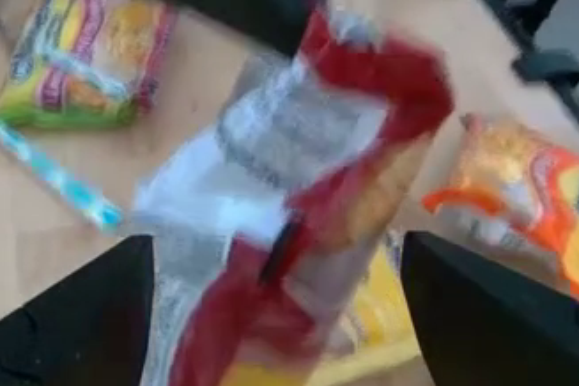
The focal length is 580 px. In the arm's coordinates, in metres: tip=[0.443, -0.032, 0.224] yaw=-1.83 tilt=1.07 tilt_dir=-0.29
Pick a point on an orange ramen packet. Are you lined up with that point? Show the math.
Orange ramen packet: pixel (528, 188)
Spot straight below the gripper: (271, 263)
Error right in the picture: about 0.170 m
Error up in the picture: about 0.136 m
Picture right, in the arm's axes = (cos(yaw), sin(yaw)) = (cos(-1.83), sin(-1.83)) = (-0.256, -0.967)
Picture up, in the arm's axes = (-sin(yaw), cos(yaw)) = (0.967, -0.256)
Move = error right * picture right + error up * picture up = 0.170 * (-0.256, -0.967) + 0.136 * (0.967, -0.256) = (0.088, -0.199) m
Target = tip + move = (0.443, -0.032) + (0.088, -0.199) = (0.531, -0.231) m
Distance to move = sqrt(0.088^2 + (-0.199)^2) = 0.218 m
Lined up (within 0.02 m)? 0.218 >= 0.02, so no
